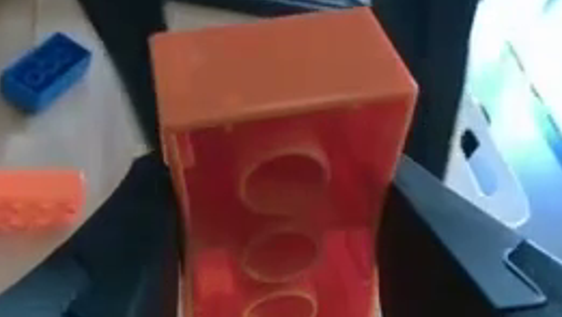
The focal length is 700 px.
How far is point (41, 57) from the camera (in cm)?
49.7
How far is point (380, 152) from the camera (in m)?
0.089
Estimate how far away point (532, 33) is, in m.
2.683
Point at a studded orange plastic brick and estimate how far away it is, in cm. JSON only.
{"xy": [281, 186], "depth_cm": 9.1}
